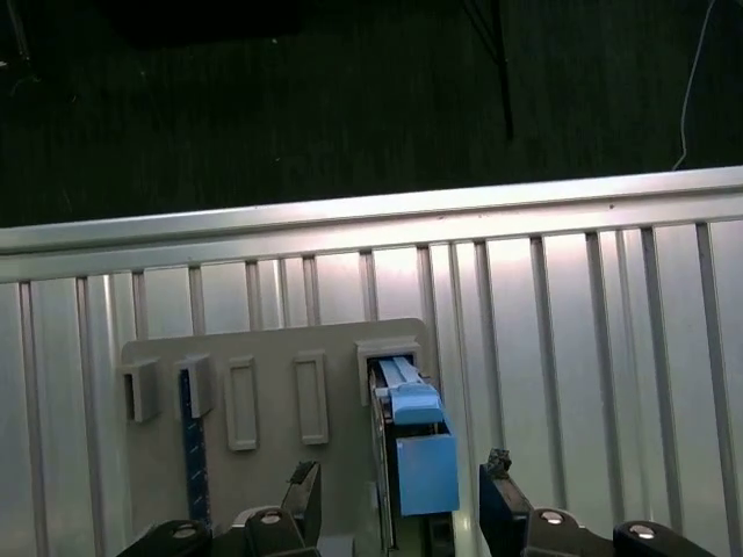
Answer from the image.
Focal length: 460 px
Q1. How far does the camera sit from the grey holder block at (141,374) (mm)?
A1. I'd say 285mm.

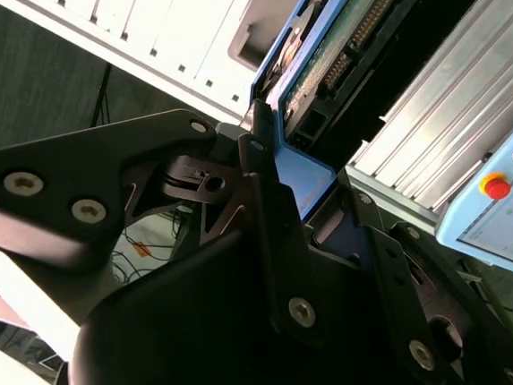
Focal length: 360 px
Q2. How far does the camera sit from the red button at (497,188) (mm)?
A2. I'd say 473mm.

